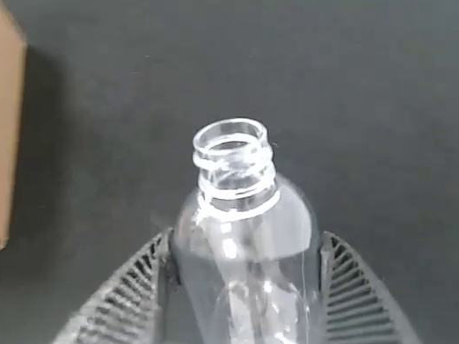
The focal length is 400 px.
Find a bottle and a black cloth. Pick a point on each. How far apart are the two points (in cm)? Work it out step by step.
Bottle: pixel (245, 245), depth ~ 11.5 cm
Black cloth: pixel (388, 91), depth ~ 28.2 cm
Difference across the image ~ 13.2 cm
Depth difference = 28.2 - 11.5 = 16.7 cm
Straight-line distance = sqrt(difference across the image**2 + depth difference**2) = sqrt(13.2**2 + 16.7**2) = 21.3 cm
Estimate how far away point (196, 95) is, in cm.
27.7
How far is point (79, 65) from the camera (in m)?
0.282
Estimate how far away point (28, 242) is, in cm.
24.1
